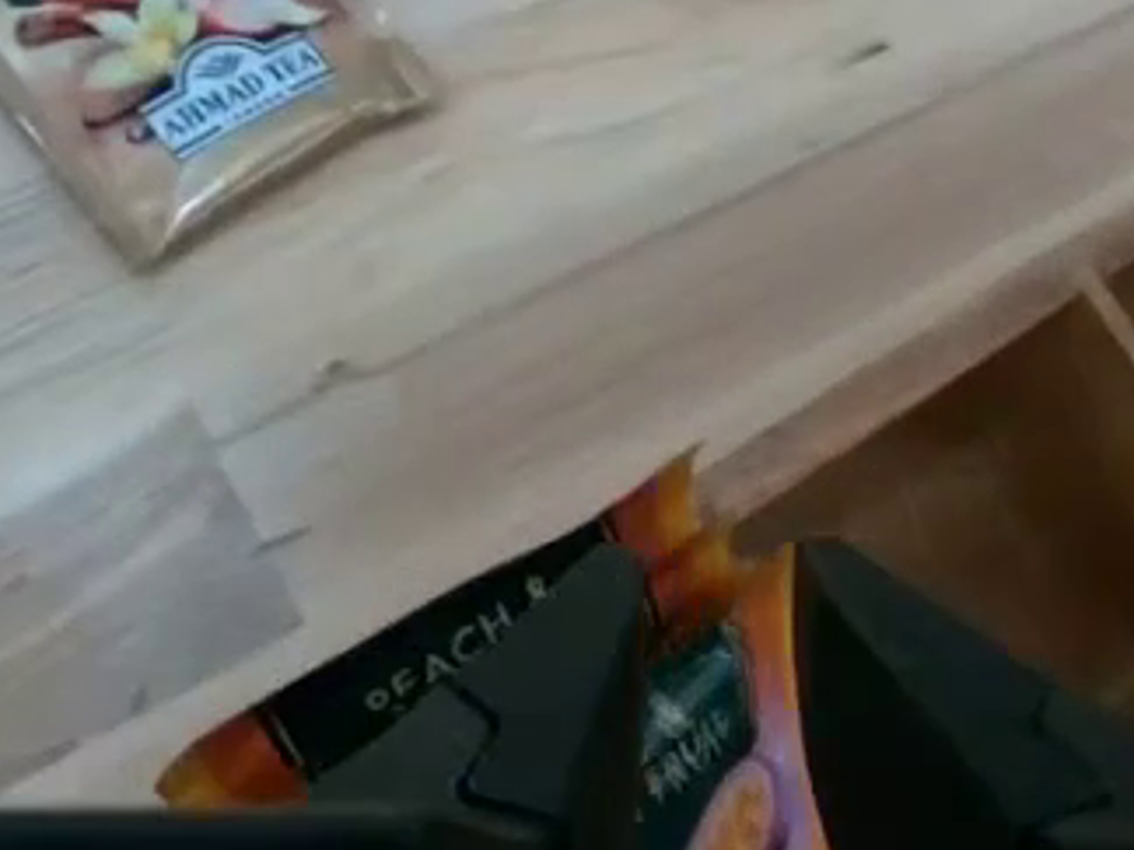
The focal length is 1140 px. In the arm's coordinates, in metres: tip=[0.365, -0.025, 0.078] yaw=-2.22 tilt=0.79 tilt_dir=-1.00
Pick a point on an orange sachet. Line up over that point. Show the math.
Orange sachet: pixel (715, 722)
Where the gripper would land: (652, 634)
Offset right in the image ≈ 0.007 m
Offset up in the image ≈ -0.010 m
Image right, in the arm's axes = (cos(yaw), sin(yaw)) = (cos(-2.22), sin(-2.22)) = (-0.605, -0.797)
Image up, in the arm's axes = (-sin(yaw), cos(yaw)) = (0.797, -0.605)
Move = offset right * image right + offset up * image up = 0.007 * (-0.605, -0.797) + (-0.010) * (0.797, -0.605) = (-0.012, 0.000) m
Target = tip + move = (0.365, -0.025) + (-0.012, 0.000) = (0.353, -0.025) m
Distance to move = sqrt((-0.012)^2 + 0.000^2) = 0.012 m
Lined up already (within 0.02 m)? 0.012 < 0.02, so yes
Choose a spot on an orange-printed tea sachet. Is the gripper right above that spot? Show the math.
Orange-printed tea sachet: pixel (701, 788)
Where the gripper would land: (652, 634)
Offset right in the image ≈ 0.006 m
Offset up in the image ≈ -0.017 m
Image right, in the arm's axes = (cos(yaw), sin(yaw)) = (cos(-2.22), sin(-2.22)) = (-0.605, -0.797)
Image up, in the arm's axes = (-sin(yaw), cos(yaw)) = (0.797, -0.605)
Move = offset right * image right + offset up * image up = 0.006 * (-0.605, -0.797) + (-0.017) * (0.797, -0.605) = (-0.017, 0.006) m
Target = tip + move = (0.365, -0.025) + (-0.017, 0.006) = (0.348, -0.019) m
Distance to move = sqrt((-0.017)^2 + 0.006^2) = 0.018 m
Lined up (within 0.02 m)? 0.018 < 0.02, so yes
